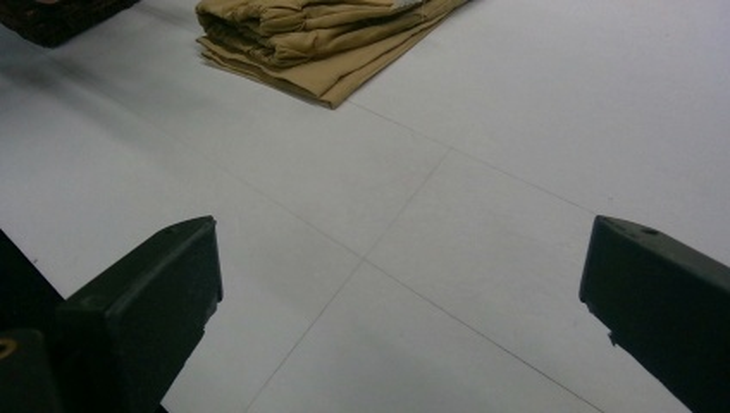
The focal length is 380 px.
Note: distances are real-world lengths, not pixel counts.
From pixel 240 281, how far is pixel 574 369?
0.163 m

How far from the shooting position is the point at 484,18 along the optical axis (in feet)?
1.021

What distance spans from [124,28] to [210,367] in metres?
0.327

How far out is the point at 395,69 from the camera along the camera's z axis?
0.281m

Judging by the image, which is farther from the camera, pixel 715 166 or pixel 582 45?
pixel 582 45

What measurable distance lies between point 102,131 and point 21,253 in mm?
97

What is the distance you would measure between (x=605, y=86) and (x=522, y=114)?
6.6cm

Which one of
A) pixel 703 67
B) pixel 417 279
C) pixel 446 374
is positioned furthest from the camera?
pixel 703 67

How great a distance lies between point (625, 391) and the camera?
0.156 m

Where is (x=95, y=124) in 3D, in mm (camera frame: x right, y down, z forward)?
(-196, -59, 271)

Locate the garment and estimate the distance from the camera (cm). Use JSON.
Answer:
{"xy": [319, 40], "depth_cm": 27.4}

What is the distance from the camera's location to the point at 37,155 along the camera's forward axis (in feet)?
0.844

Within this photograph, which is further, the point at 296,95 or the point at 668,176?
the point at 296,95

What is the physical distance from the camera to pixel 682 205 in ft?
0.667

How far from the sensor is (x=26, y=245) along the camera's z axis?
0.217 metres

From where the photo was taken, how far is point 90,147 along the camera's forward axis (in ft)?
0.848

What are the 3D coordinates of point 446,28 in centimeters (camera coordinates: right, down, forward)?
(6.8, -14.6, 30.6)

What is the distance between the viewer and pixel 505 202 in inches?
8.31
